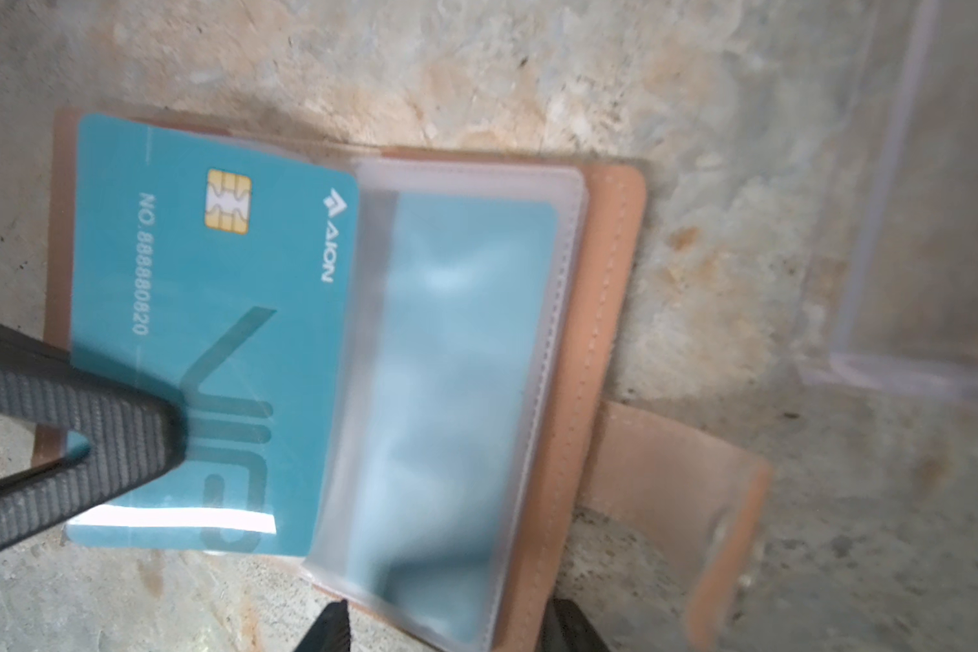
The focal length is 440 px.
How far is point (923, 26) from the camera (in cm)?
7.3
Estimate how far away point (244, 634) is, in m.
0.131
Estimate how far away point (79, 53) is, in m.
0.140
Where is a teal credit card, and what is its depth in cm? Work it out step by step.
Position in the image: (216, 229)
Opposite edges: (199, 548), (219, 139)
Size in pixels = √((219 − 199)² + (548 − 139)²) = 409 px
True size ≈ 8.8 cm
Depth = focal length × true size ÷ size in pixels = 440 × 8.8 ÷ 409 = 9.5 cm
